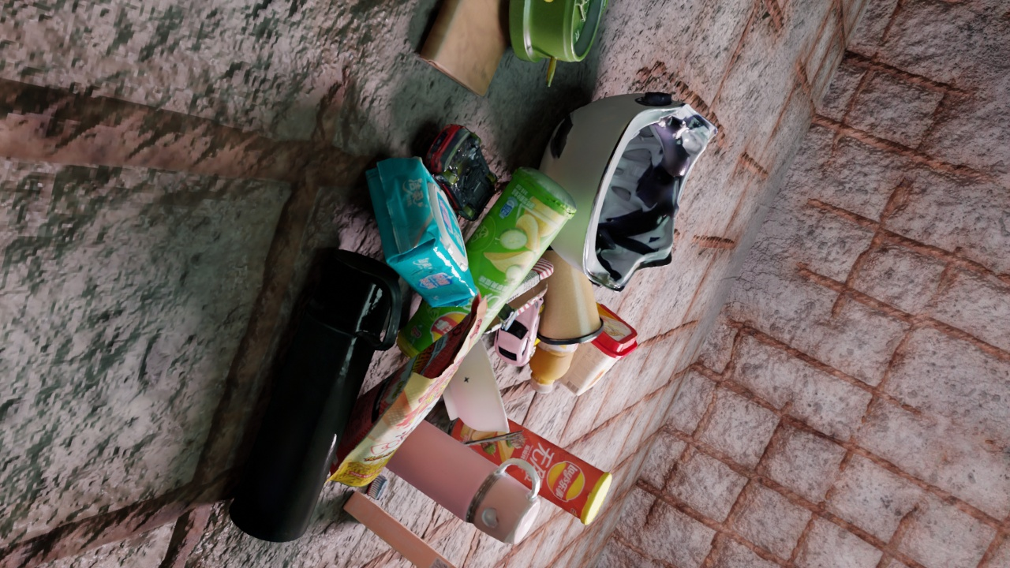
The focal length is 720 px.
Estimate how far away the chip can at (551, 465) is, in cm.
96.1
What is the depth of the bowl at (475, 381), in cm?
87.4
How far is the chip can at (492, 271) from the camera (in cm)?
71.4
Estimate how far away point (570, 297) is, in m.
0.911
